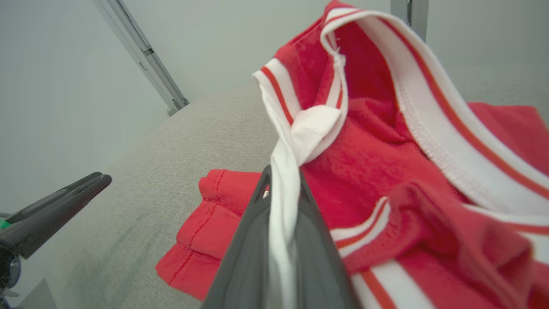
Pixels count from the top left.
The photo places the spot at pixel (179,137) at a depth of 39.8 centimetres.
The spot at pixel (200,240) has a depth from the camera of 18.4 centimetres.
The photo places the spot at pixel (211,119) at a depth of 40.5 centimetres.
